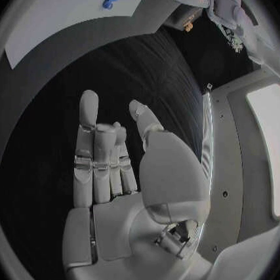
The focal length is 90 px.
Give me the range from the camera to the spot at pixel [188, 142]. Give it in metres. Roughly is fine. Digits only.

1.08

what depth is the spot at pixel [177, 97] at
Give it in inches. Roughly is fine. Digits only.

46

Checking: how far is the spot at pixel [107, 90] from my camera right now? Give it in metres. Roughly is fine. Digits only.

0.59

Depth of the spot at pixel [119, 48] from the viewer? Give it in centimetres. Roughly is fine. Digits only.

74

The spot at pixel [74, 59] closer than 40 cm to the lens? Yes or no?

yes

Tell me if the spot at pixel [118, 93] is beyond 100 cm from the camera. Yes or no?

no

